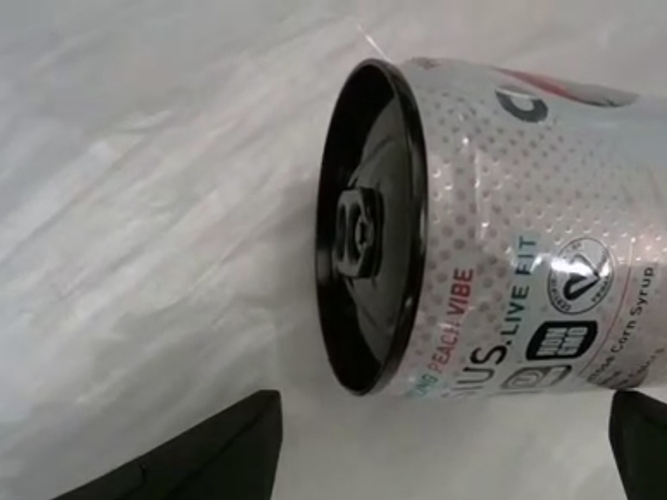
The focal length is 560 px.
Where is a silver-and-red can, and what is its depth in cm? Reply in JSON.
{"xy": [610, 243], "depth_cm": 8.4}
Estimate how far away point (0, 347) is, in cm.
10.2
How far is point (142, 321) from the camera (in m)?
0.11
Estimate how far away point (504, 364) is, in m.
0.09
